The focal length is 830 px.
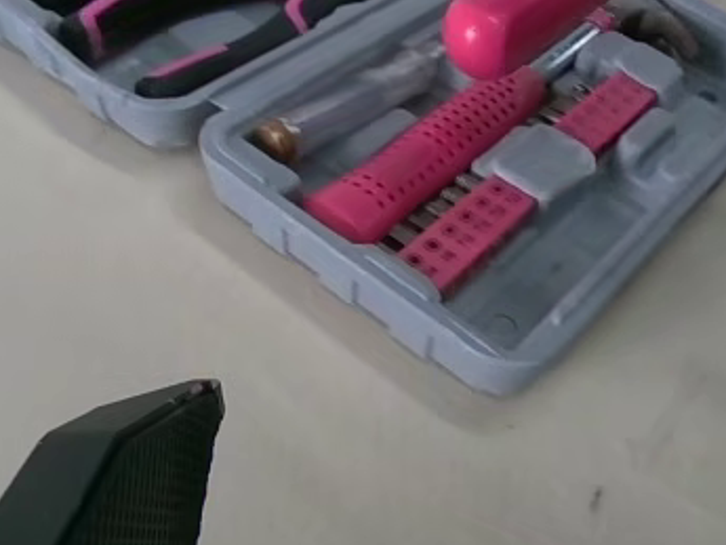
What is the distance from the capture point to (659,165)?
0.845 ft

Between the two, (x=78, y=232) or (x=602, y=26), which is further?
(x=602, y=26)

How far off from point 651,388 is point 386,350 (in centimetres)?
7.3

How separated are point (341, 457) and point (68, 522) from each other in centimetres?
13.5

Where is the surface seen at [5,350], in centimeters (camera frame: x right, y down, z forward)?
(-8.8, 2.0, 21.1)

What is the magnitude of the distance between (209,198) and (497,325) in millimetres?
94

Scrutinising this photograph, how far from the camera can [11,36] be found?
0.277 metres

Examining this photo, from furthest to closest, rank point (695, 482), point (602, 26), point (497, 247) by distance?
point (602, 26) → point (497, 247) → point (695, 482)

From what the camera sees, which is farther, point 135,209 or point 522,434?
point 135,209

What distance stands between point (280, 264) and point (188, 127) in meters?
0.053

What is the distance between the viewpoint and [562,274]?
0.767 feet

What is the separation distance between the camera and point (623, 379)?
0.218m

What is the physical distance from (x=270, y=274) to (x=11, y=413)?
2.91 inches

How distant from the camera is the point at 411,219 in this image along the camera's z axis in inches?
9.26

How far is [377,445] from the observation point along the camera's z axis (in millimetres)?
199

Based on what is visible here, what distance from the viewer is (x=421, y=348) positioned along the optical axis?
0.688ft

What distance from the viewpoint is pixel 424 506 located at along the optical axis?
0.190 meters

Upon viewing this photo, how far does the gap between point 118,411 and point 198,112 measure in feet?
0.589

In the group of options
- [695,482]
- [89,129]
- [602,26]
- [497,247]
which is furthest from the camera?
[602,26]

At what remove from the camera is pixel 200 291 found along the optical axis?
0.743ft

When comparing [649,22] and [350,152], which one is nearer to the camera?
[350,152]

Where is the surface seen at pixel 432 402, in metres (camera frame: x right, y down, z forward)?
(0.018, 0.034, 0.208)

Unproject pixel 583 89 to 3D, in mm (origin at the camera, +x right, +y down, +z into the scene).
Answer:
(76, -63, 282)
